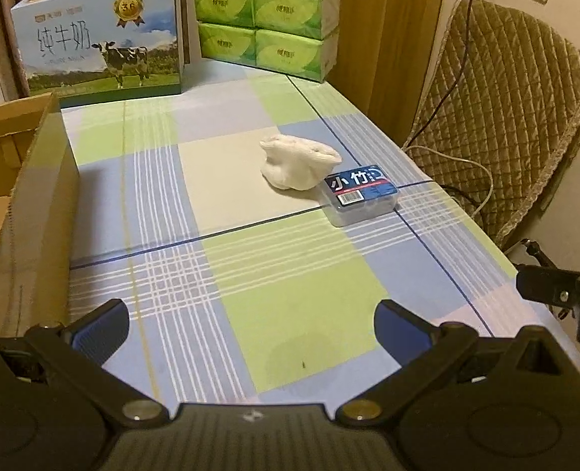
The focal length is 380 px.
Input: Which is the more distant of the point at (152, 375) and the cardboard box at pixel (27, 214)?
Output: point at (152, 375)
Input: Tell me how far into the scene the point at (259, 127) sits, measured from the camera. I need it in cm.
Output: 52.7
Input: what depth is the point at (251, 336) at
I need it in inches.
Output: 12.2
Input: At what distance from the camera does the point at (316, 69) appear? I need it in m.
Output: 0.621
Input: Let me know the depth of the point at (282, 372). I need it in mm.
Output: 289
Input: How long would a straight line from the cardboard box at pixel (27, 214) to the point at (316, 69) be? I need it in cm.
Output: 53.8
